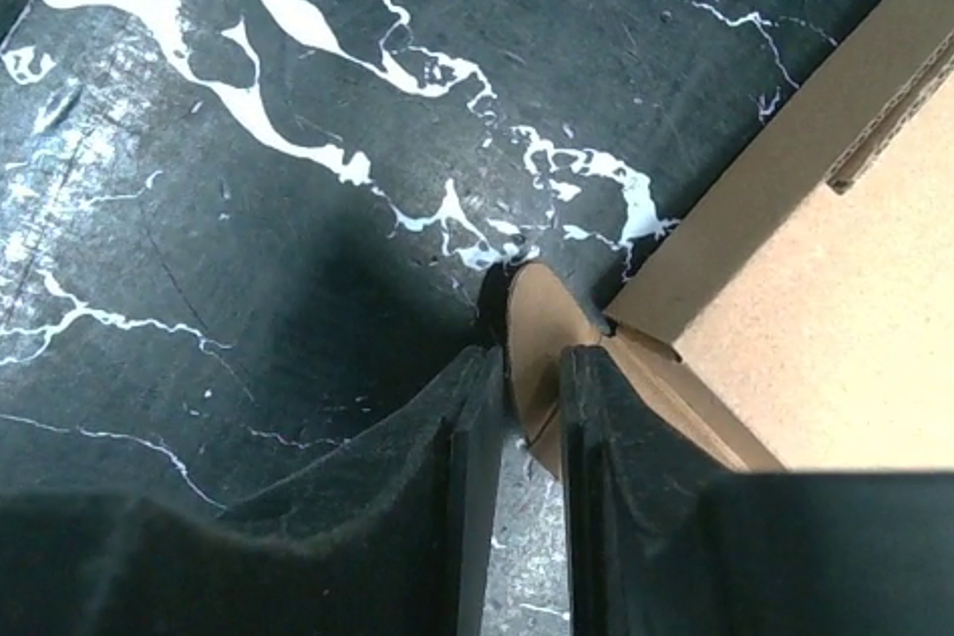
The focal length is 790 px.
Measured left/right from the fingertips, the thin brown corrugated-cardboard paper box at pixel x=944, y=270 sits 8 centimetres right.
